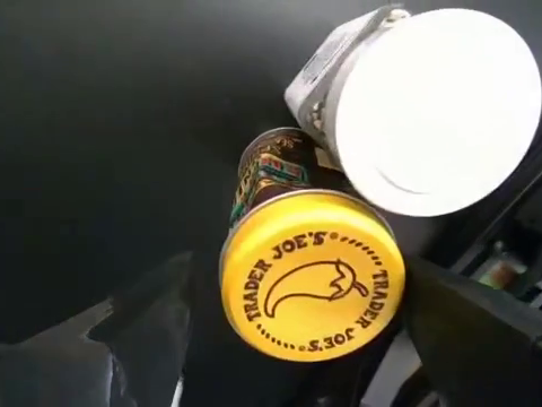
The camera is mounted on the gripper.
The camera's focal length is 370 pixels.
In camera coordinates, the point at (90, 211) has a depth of 20.2 cm.
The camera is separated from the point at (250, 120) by 18.5 cm.
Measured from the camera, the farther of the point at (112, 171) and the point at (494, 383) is the point at (112, 171).
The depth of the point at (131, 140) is 18.8 cm.
